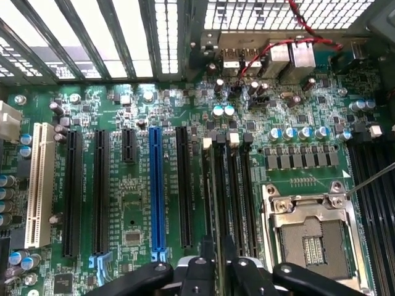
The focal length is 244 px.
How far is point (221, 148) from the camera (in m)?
0.184
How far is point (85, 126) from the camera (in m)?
0.191
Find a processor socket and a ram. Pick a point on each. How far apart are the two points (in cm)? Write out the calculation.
Processor socket: pixel (312, 238), depth ≈ 18.4 cm
Ram: pixel (216, 197), depth ≈ 17.8 cm
Offset across the image ≈ 8.1 cm
Depth offset = 18.4 - 17.8 = 0.6 cm
Distance = sqrt(offset across the image^2 + depth offset^2) = sqrt(8.1^2 + 0.6^2) = 8.1 cm
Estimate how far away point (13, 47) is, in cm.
15.0
